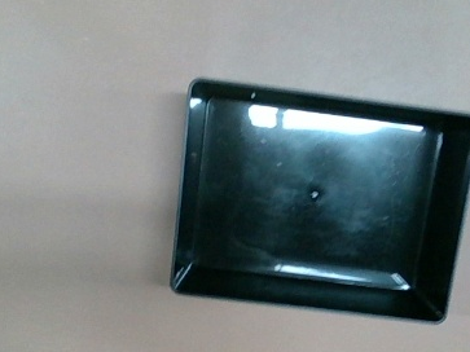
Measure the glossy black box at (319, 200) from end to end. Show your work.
True size ≈ 34.1 cm
Endpoints: (182, 185), (462, 216)
Size in the image = √((462 − 182)² + (216 − 185)²) = 282 px
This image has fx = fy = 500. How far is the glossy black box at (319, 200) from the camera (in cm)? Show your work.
Depth = focal length × true size / size in the image = 500 × 34.1 / 282 = 60.5 cm
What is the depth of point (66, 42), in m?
0.62
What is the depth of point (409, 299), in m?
0.65
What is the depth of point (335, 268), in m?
0.67
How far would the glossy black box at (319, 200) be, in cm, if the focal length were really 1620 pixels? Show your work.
Depth = focal length × true size / size in the image = 1620 × 34.1 / 282 = 195.9 cm
